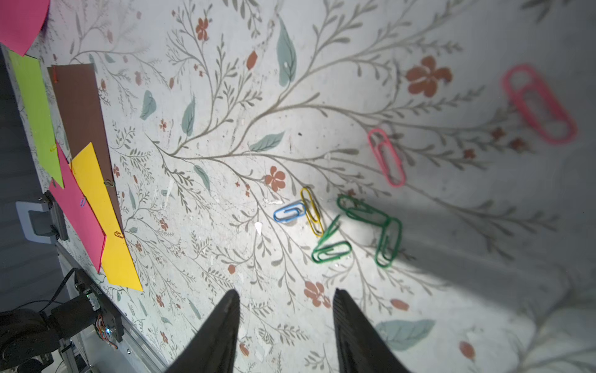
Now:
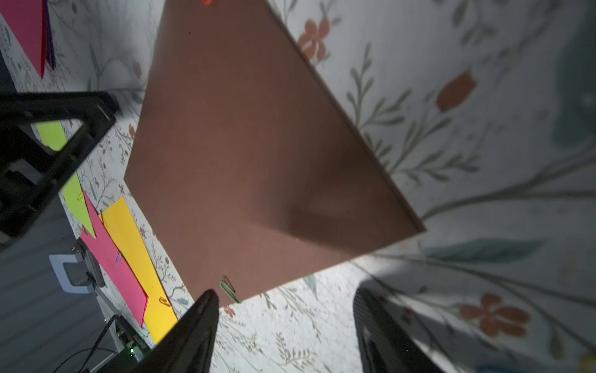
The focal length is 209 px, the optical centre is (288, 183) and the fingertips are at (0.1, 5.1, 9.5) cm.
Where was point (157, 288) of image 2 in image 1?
[114, 224]
